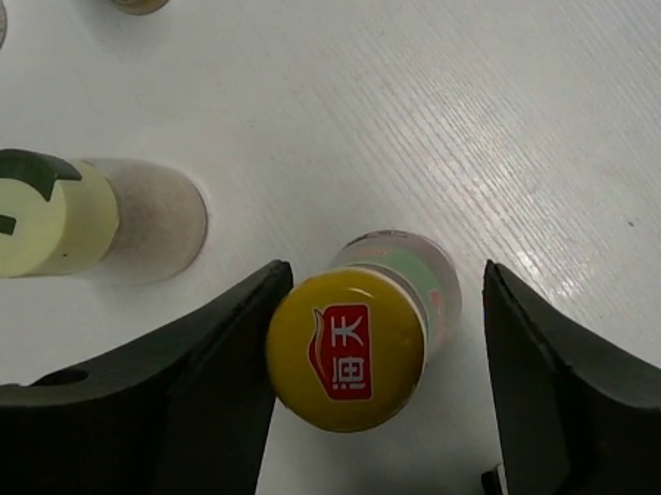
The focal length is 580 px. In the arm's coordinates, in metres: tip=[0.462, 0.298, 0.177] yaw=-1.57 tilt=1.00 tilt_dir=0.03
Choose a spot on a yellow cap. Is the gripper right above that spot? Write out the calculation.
Yellow cap: pixel (30, 214)
Where the gripper would land: (386, 276)
Offset right in the image: about -0.134 m
Offset up in the image: about 0.021 m
Image right, in the arm's axes = (cos(yaw), sin(yaw)) = (cos(-1.57), sin(-1.57)) = (0.001, -1.000)
Image up, in the arm's axes = (-sin(yaw), cos(yaw)) = (1.000, 0.001)
Move = offset right * image right + offset up * image up = -0.134 * (0.001, -1.000) + 0.021 * (1.000, 0.001) = (0.021, 0.134) m
Goal = tip + move = (0.462, 0.298) + (0.021, 0.134) = (0.483, 0.432) m
Length of the move = sqrt(0.021^2 + 0.134^2) = 0.136 m
Lined up (within 0.02 m)? 0.136 >= 0.02, so no
